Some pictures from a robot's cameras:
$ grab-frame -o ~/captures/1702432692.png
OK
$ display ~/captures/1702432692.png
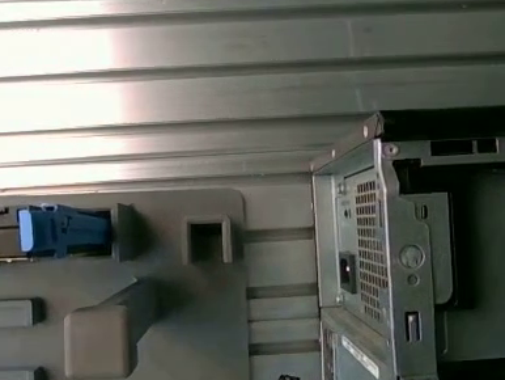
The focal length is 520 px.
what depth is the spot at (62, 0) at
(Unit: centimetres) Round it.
Roughly 37 centimeters from the viewpoint.
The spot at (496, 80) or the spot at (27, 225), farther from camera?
The spot at (496, 80), it's more distant.
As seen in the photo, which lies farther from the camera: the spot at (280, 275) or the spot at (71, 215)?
The more distant is the spot at (280, 275).
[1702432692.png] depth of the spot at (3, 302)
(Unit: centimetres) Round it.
Roughly 34 centimeters from the viewpoint.
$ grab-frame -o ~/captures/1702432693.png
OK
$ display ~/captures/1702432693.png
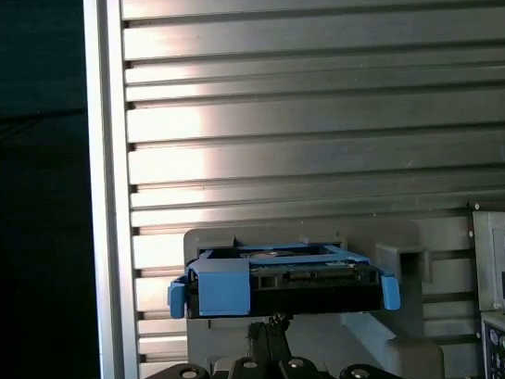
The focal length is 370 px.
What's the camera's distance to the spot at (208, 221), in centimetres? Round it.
It's 34 centimeters away.
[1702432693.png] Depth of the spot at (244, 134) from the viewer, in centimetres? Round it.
I'd say 34 centimeters.
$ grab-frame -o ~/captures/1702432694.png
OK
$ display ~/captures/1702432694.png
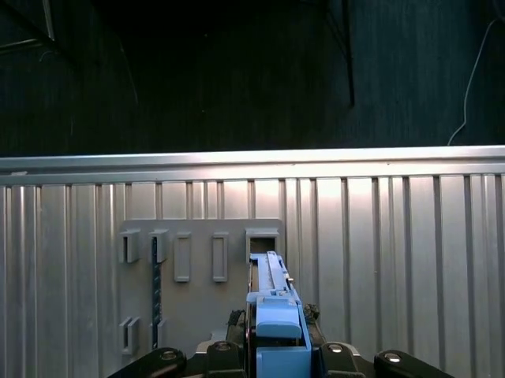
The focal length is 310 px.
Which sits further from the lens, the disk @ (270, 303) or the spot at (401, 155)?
The spot at (401, 155) sits farther back.
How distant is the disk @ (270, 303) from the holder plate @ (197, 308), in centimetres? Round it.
approx 28 centimeters
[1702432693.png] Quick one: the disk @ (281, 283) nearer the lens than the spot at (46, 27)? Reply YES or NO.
YES
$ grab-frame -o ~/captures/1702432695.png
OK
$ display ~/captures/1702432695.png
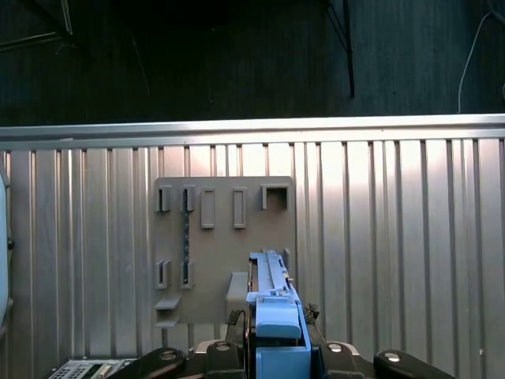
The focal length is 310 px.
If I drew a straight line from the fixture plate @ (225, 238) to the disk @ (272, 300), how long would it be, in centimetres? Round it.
Best guess: 32 centimeters.
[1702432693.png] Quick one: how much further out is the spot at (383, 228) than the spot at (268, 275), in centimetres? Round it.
Something like 15 centimeters.
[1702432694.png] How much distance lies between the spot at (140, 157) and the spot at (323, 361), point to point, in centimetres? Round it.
It's about 35 centimeters.
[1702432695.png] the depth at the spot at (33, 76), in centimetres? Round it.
The depth is 128 centimeters.
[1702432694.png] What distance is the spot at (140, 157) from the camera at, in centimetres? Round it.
Around 40 centimeters.
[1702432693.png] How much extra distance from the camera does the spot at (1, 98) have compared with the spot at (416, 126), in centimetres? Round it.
My estimate is 76 centimeters.
